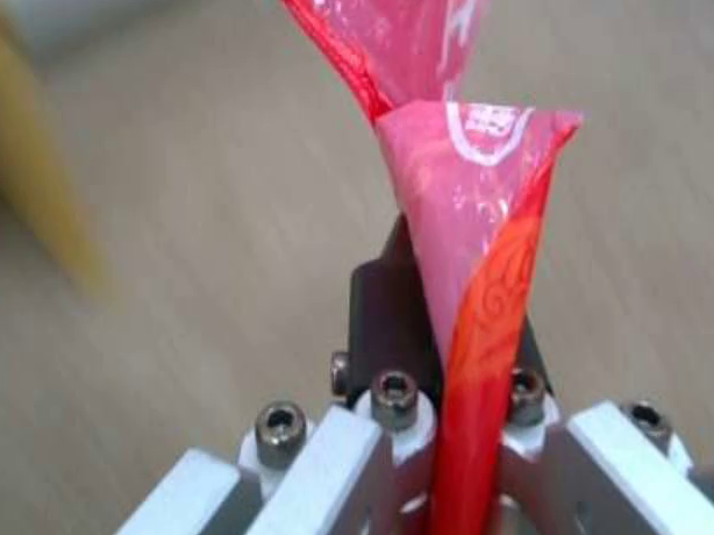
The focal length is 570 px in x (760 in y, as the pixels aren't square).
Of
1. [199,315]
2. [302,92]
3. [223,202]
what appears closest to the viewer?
[199,315]

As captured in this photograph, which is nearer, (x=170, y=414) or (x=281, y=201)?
(x=170, y=414)

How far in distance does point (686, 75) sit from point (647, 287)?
338 mm

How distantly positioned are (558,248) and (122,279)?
456 millimetres

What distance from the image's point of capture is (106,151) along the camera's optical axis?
0.811m

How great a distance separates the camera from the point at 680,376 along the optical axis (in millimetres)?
428

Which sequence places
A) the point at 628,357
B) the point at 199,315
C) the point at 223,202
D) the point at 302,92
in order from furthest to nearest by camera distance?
the point at 302,92
the point at 223,202
the point at 199,315
the point at 628,357

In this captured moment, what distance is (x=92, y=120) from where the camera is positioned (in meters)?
0.886

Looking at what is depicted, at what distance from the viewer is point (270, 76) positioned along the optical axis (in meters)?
0.881

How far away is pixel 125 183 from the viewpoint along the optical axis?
74.4 centimetres

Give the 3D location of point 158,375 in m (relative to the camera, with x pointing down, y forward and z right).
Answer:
(0.073, 0.516, -0.180)

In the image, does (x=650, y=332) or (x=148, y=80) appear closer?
(x=650, y=332)

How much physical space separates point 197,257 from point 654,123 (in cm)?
53.5

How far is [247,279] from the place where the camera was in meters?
0.580

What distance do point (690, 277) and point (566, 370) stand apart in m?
0.145

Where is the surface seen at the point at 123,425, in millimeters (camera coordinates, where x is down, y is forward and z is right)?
(101, 488, -200)

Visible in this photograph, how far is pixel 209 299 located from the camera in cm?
57.1

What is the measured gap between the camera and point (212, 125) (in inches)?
31.88

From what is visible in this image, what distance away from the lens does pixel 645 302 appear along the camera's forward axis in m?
0.478

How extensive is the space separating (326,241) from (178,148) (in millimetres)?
297

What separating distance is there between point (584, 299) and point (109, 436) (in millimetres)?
419

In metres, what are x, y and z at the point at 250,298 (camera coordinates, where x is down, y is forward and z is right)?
(0.022, 0.561, -0.105)

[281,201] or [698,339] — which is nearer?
[698,339]
